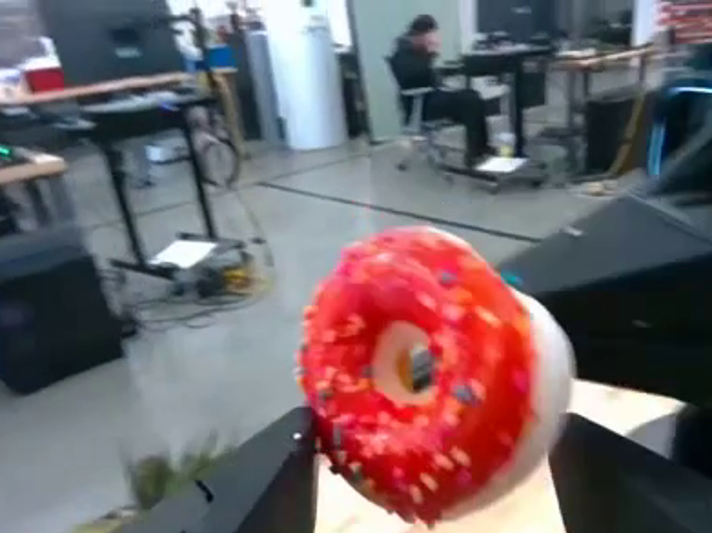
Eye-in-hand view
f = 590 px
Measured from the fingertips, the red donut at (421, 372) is 20 mm away.
